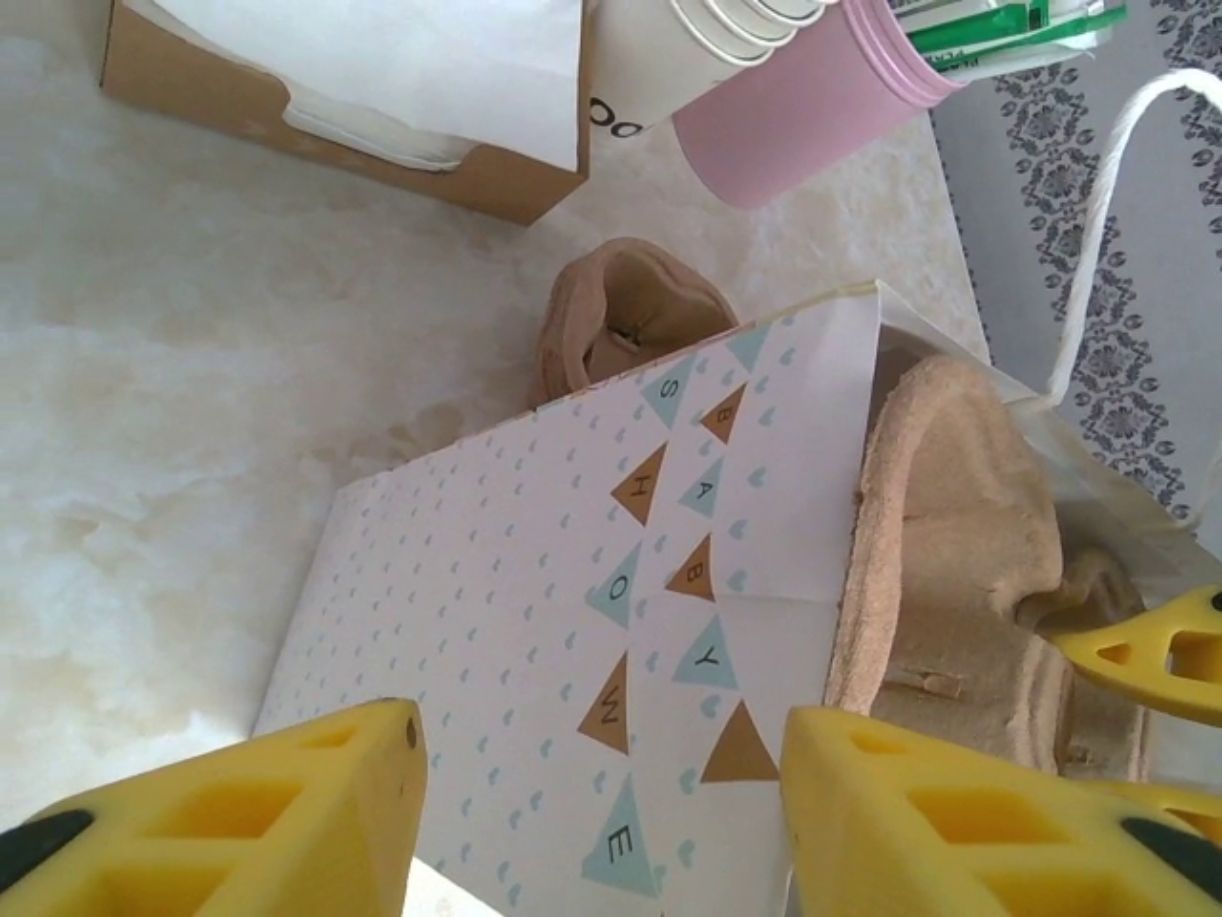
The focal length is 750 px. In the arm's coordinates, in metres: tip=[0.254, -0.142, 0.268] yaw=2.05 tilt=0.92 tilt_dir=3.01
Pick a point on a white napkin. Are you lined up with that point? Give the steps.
White napkin: at (482, 71)
Going straight down, the gripper lands at: (208, 681)
Gap right in the picture: about 0.072 m
Gap up in the picture: about 0.282 m
Picture right, in the arm's axes = (cos(yaw), sin(yaw)) = (cos(2.05), sin(2.05)) = (-0.461, 0.887)
Picture up, in the arm's axes = (-sin(yaw), cos(yaw)) = (-0.887, -0.461)
Move = gap right * picture right + gap up * picture up = 0.072 * (-0.461, 0.887) + 0.282 * (-0.887, -0.461) = (-0.283, -0.066) m
Goal = tip + move = (0.254, -0.142) + (-0.283, -0.066) = (-0.029, -0.208) m
Distance to move = sqrt((-0.283)^2 + (-0.066)^2) = 0.291 m
Lined up (within 0.02 m)? 0.291 >= 0.02, so no
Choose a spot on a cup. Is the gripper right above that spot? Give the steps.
Cup: at (833, 90)
Going straight down, the gripper lands at: (208, 681)
Gap right in the picture: about 0.260 m
Gap up in the picture: about 0.327 m
Picture right, in the arm's axes = (cos(yaw), sin(yaw)) = (cos(2.05), sin(2.05)) = (-0.461, 0.887)
Picture up, in the arm's axes = (-sin(yaw), cos(yaw)) = (-0.887, -0.461)
Move = gap right * picture right + gap up * picture up = 0.260 * (-0.461, 0.887) + 0.327 * (-0.887, -0.461) = (-0.410, 0.080) m
Goal = tip + move = (0.254, -0.142) + (-0.410, 0.080) = (-0.156, -0.062) m
Distance to move = sqrt((-0.410)^2 + 0.080^2) = 0.418 m
Lined up (within 0.02 m)? 0.418 >= 0.02, so no
